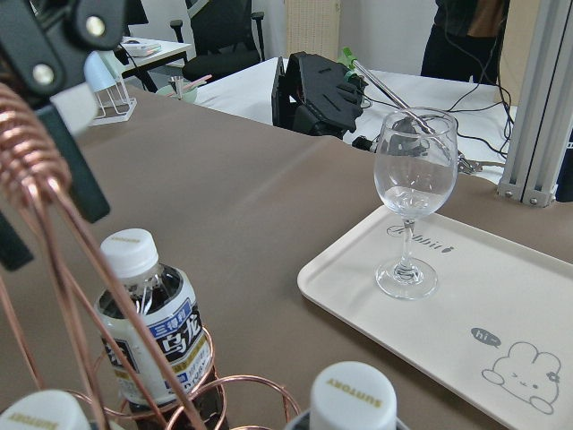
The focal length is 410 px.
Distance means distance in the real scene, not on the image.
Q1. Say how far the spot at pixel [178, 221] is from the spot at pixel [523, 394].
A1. about 0.486 meters

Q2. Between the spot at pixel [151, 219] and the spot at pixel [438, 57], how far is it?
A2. about 1.298 meters

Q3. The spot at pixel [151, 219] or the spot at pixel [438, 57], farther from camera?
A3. the spot at pixel [438, 57]

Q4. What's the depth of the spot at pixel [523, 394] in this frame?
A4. about 0.359 meters

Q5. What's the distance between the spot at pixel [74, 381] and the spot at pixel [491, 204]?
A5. about 0.556 meters

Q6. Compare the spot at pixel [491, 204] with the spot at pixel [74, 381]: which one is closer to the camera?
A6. the spot at pixel [74, 381]

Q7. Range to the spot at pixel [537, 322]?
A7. about 0.417 meters

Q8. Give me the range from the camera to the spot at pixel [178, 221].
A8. about 0.636 meters

